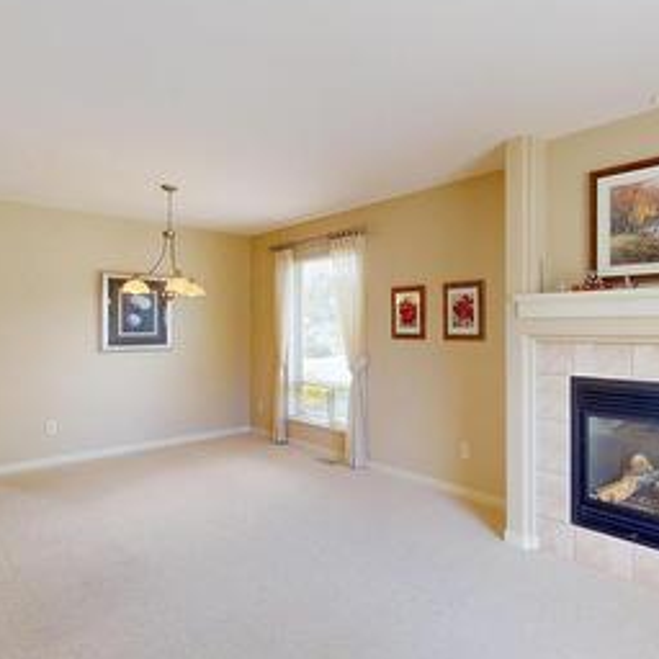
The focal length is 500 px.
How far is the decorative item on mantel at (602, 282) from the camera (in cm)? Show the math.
Endpoints: (571, 284), (637, 284)
True size ~ 36.9 cm
Size in pixels = 637 - 571 = 66 px
Depth = focal length * true size / size in pixels = 500 * 36.9 / 66 = 279.5 cm
